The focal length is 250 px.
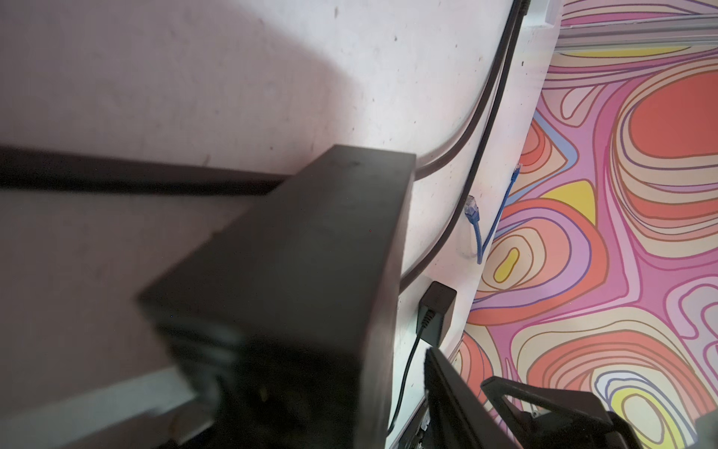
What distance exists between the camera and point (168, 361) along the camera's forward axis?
66mm

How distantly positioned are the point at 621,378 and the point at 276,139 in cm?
79.8

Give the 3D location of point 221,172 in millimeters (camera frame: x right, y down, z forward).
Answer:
(-34, -11, 60)

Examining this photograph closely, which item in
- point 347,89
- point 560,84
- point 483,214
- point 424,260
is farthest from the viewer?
point 560,84

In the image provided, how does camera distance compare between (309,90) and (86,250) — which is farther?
(309,90)

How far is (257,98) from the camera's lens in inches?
2.51

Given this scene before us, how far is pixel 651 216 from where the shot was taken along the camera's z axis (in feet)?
1.68

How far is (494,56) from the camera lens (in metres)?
0.22

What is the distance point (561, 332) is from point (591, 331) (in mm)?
54

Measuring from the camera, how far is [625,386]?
1.707 feet

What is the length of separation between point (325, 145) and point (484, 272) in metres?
0.70

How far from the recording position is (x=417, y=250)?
0.20 metres

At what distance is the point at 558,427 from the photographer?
0.595 feet

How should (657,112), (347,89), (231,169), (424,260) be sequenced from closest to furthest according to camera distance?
(231,169)
(347,89)
(424,260)
(657,112)

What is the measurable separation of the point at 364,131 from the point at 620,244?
0.70 metres

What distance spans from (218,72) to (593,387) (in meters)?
0.82

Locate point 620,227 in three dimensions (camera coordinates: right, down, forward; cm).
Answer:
(55.4, 1.4, 53.6)

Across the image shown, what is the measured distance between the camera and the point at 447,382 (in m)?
0.07

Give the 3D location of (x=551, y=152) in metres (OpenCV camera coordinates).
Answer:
(0.461, -0.153, 0.608)

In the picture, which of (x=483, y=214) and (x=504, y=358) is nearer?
(x=483, y=214)

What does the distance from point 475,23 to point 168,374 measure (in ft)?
0.73

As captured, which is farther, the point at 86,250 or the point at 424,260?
the point at 424,260

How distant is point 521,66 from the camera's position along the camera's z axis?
1.057 feet
